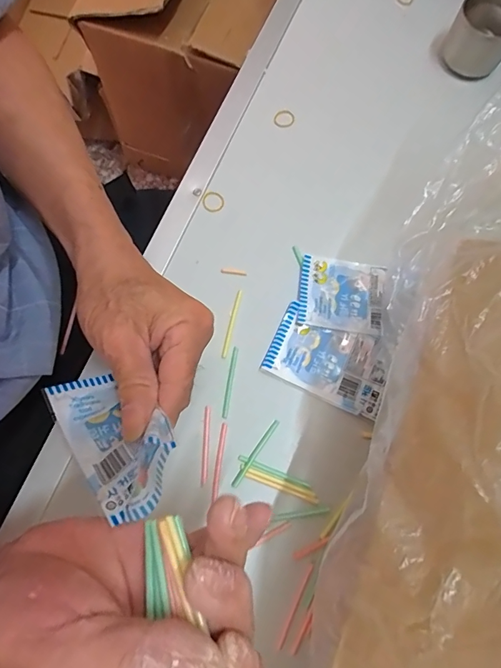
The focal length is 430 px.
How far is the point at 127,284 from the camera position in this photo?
261mm

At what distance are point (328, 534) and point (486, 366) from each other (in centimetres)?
19.2

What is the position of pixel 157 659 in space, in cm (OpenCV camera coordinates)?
(-3.3, 11.5, 15.1)

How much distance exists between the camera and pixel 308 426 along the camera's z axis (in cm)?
34.3

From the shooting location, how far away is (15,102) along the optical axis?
29.3 cm

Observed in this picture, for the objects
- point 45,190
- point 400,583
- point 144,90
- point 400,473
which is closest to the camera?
point 400,583

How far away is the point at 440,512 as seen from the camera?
0.19m

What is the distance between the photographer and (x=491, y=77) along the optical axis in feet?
1.40

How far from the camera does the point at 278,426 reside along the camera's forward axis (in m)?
0.34

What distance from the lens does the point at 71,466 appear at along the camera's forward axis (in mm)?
319

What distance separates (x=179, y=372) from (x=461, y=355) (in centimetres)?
15.2

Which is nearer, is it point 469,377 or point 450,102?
point 469,377

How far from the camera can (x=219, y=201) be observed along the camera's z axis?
39.4 cm

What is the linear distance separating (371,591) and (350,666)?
0.03 meters

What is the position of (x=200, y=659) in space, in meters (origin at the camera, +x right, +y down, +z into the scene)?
(-0.017, 0.114, 0.149)

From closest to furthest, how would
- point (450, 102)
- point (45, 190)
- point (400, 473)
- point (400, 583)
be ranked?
point (400, 583) < point (400, 473) < point (45, 190) < point (450, 102)

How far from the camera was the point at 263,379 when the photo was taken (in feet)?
1.15

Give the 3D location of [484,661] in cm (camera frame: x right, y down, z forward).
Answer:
(8.4, 11.8, 15.4)

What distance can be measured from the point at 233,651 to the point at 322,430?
20.3 centimetres

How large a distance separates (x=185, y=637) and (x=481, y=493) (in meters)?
0.13

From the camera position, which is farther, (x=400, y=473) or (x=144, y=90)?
(x=144, y=90)

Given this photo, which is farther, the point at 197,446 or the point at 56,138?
the point at 197,446

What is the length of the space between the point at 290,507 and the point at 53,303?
23.7 cm
